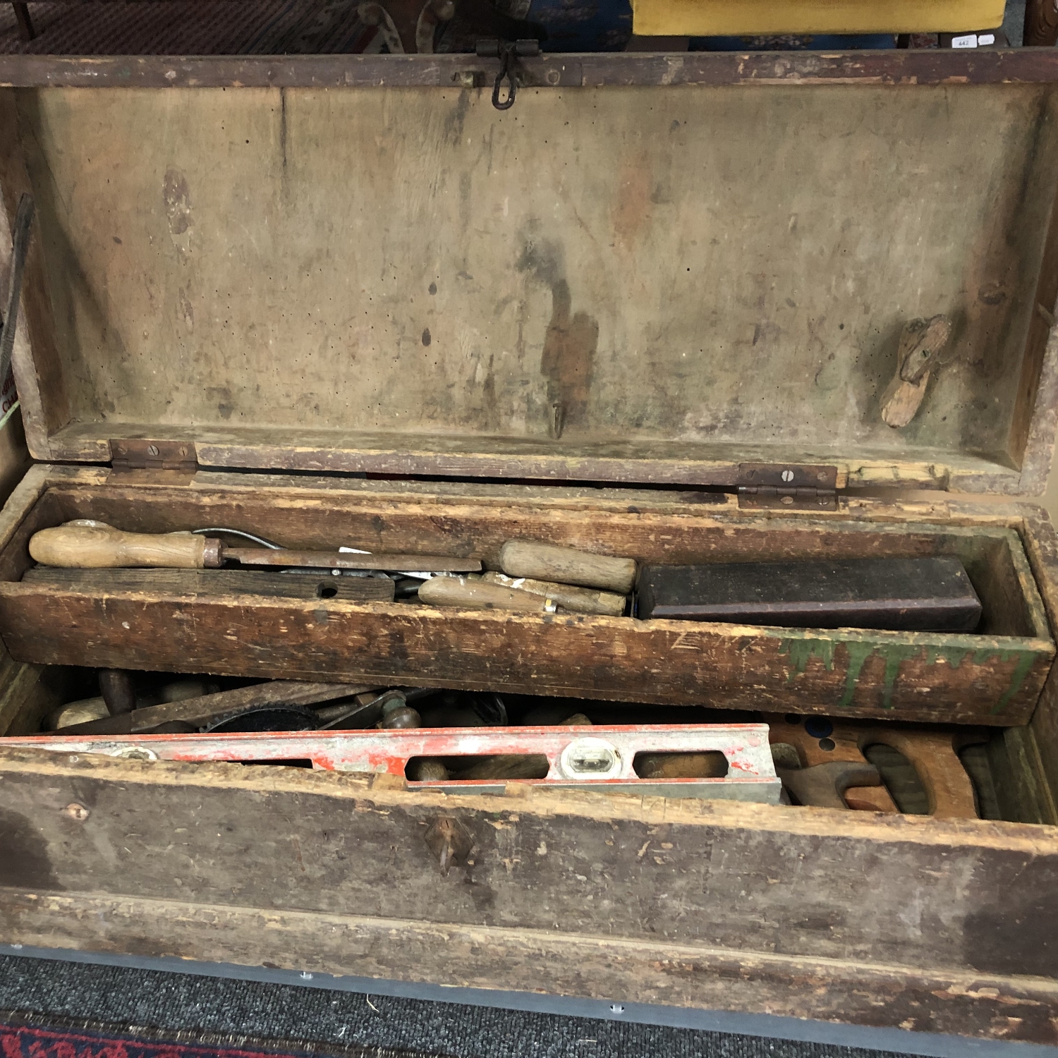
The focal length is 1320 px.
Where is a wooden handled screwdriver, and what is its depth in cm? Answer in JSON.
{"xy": [208, 551], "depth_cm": 107.5}
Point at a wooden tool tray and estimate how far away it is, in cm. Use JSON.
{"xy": [515, 636], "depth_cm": 99.5}
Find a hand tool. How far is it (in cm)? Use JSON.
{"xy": [397, 748], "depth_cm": 95.5}
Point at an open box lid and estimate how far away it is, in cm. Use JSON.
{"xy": [548, 261], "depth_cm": 106.0}
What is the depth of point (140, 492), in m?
1.115
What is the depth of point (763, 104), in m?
0.979
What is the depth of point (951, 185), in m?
0.991
